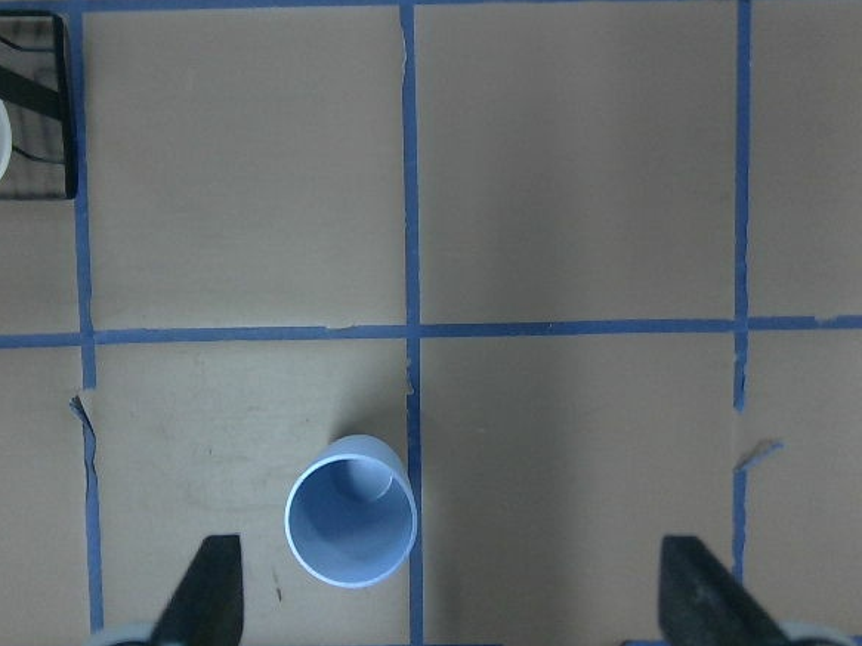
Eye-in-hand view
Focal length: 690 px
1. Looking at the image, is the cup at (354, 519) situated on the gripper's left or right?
Left
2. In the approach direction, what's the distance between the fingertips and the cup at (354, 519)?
317 millimeters
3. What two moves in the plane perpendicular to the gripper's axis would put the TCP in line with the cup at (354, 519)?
43 millimeters left and 132 millimeters down
